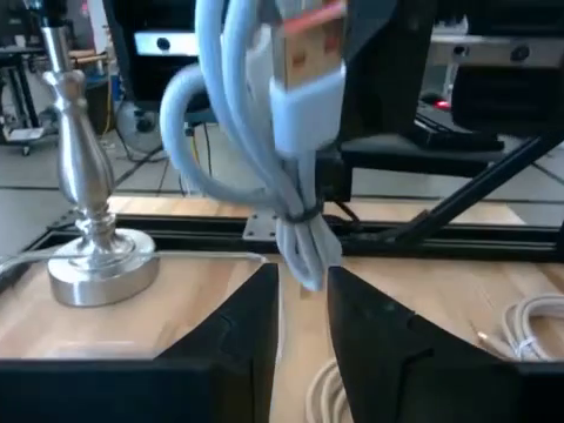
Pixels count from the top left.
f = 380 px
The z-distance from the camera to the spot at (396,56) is 127mm.
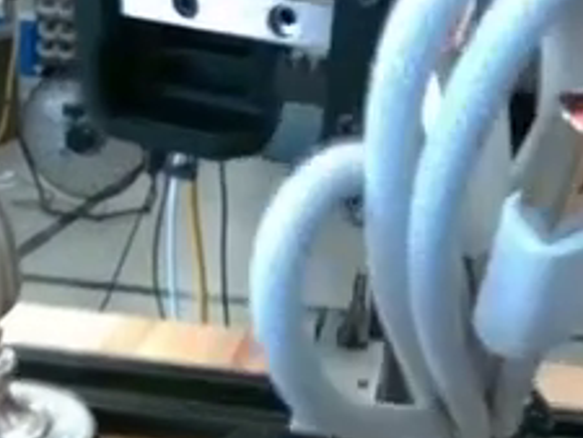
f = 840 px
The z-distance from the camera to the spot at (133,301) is 3112mm.
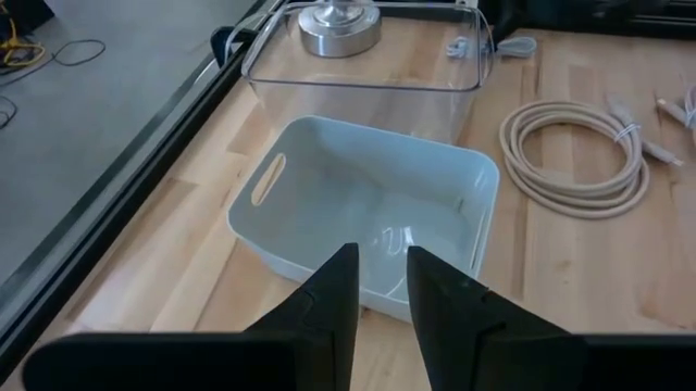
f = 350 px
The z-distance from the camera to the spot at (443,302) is 74mm.
